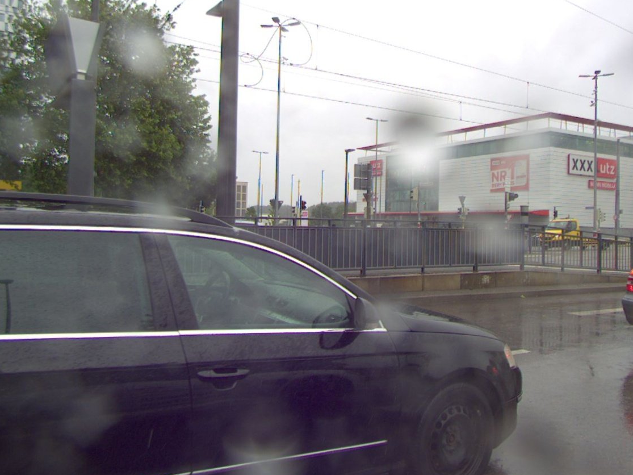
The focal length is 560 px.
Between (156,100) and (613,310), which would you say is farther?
(156,100)

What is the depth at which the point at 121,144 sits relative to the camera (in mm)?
34288

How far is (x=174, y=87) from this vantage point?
39860mm

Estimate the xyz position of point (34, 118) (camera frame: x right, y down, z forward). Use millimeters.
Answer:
(-18343, -7409, 35122)

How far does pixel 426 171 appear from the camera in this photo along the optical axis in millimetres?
26517

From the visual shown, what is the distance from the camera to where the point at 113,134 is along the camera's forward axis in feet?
113

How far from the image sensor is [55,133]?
3336 cm

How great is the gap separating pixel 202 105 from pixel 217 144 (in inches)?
1222

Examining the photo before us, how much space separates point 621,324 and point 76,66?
7597mm

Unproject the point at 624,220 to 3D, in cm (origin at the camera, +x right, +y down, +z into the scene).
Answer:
(359, -21, 671)

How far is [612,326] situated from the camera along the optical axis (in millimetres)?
6723

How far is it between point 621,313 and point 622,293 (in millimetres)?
237

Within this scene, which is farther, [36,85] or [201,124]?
[201,124]

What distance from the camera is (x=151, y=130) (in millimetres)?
34149

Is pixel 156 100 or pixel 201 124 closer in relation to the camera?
pixel 156 100

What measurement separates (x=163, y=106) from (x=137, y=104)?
1.90 metres

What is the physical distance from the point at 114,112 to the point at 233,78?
1258 inches

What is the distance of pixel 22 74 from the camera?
3539 centimetres

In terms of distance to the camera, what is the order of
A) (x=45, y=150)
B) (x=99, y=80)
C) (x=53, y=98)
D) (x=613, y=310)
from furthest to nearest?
(x=99, y=80) > (x=45, y=150) > (x=53, y=98) > (x=613, y=310)

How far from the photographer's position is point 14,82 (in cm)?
3357

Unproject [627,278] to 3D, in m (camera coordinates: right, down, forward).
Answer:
(3.66, 0.45, 6.80)

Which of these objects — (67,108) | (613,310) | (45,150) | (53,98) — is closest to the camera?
(613,310)

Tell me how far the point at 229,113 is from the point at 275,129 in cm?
2716
